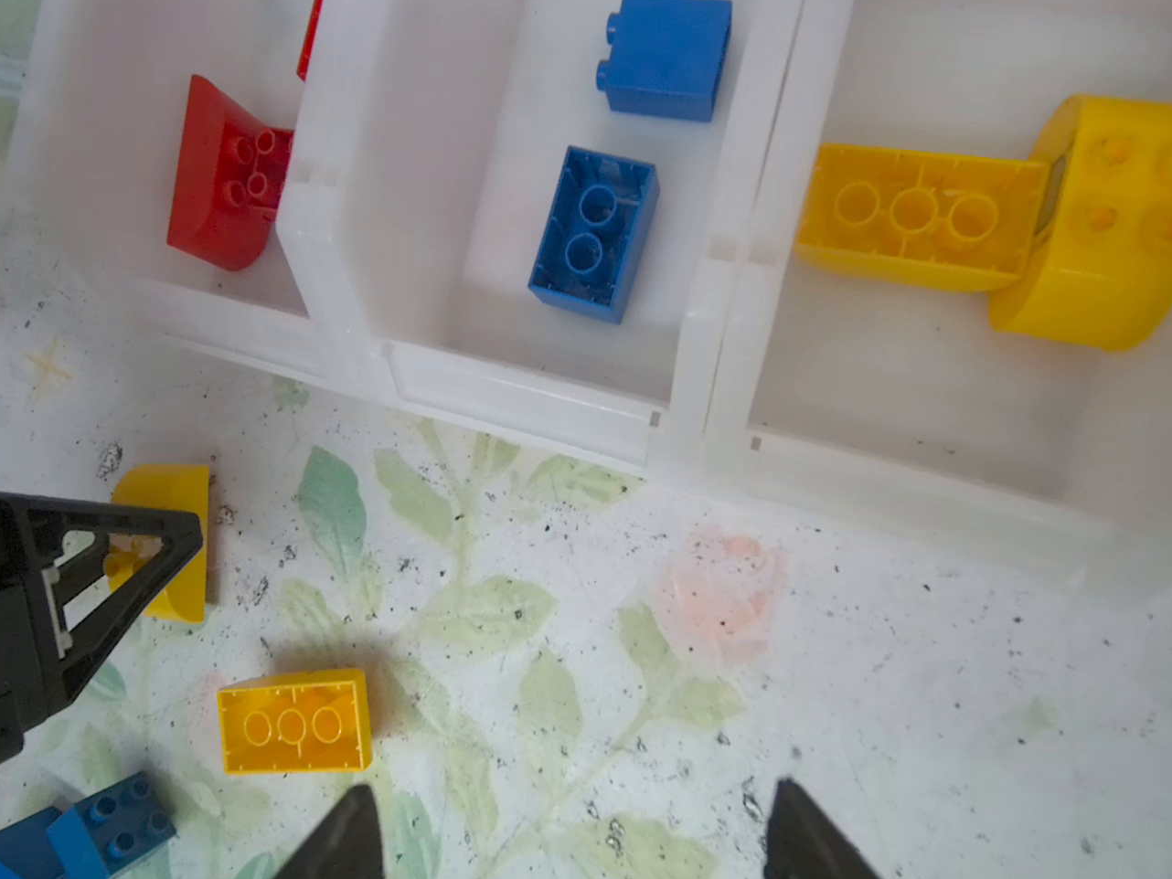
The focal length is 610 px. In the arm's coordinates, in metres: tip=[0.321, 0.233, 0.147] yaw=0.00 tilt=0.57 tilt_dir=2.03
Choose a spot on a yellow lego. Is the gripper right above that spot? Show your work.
Yellow lego: at (293, 722)
Where the gripper would land: (668, 623)
Gap right in the image ≈ -0.143 m
Gap up in the image ≈ -0.038 m
Image right, in the arm's axes = (cos(yaw), sin(yaw)) = (cos(0.00), sin(0.00)) = (1.000, 0.000)
Image up, in the arm's axes = (-sin(yaw), cos(yaw)) = (0.000, 1.000)
Move = gap right * image right + gap up * image up = -0.143 * (1.000, 0.000) + (-0.038) * (0.000, 1.000) = (-0.143, -0.038) m
New position = tip + move = (0.321, 0.233) + (-0.143, -0.038) = (0.178, 0.195) m
Distance to move = sqrt((-0.143)^2 + (-0.038)^2) = 0.148 m
Lined up (within 0.02 m)? 0.148 >= 0.02, so no
